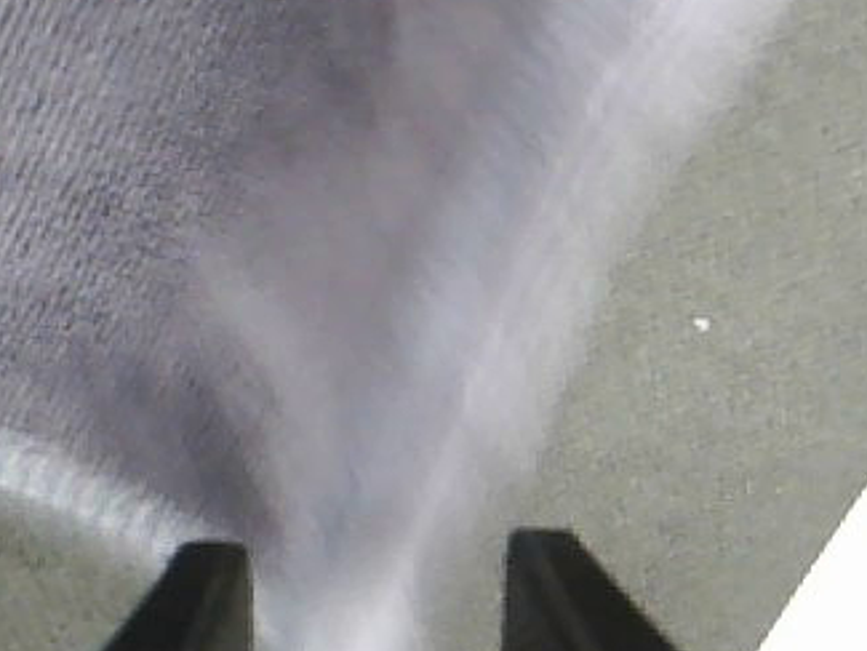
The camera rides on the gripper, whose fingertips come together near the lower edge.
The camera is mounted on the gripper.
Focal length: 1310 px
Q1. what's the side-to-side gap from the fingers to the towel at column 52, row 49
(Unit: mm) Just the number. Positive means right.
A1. -34

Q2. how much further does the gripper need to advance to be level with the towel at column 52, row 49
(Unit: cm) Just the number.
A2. 4.3

